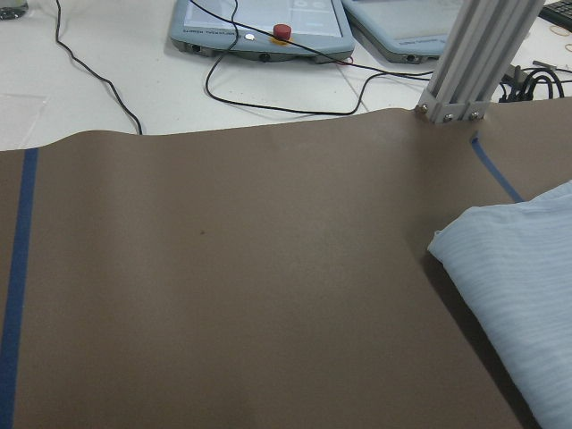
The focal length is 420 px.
Can you tell if point (540, 374) is more than 30 centimetres away from the camera?
no
Point (141, 361) is how far from point (540, 374)?
roughly 23.3 centimetres
Pick the farther one: point (443, 55) or point (301, 96).
point (301, 96)
Report the depth value at point (141, 361).
roughly 24.0 centimetres
What's the spatial distance between point (462, 371) and point (430, 332)?
roughly 3.0 centimetres
Between point (462, 371) and point (165, 144), what's closest to the camera?
point (462, 371)
Tell me the distance from the viewpoint to point (430, 332).
roughly 27.5 centimetres
